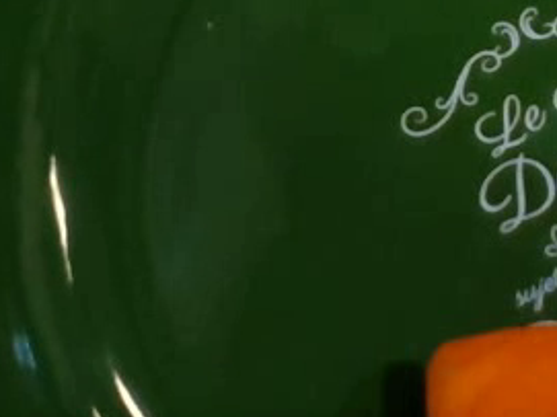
The difference in camera distance, the point at x=551, y=103 minus the point at x=461, y=409, is 6.9 cm.
As the crow flies, the point at x=138, y=99 to the point at x=79, y=411 is 5.5 cm.
The actual distance between the point at x=140, y=155 and the point at x=461, y=409 is close to 8.8 cm.
The range from the camera to the point at x=138, y=99 is 21.8 cm.
Looking through the camera, the point at x=79, y=411 is about 20.4 cm away.
The straight-line distance between the point at x=500, y=259 and the point at x=257, y=389 is 4.7 cm.
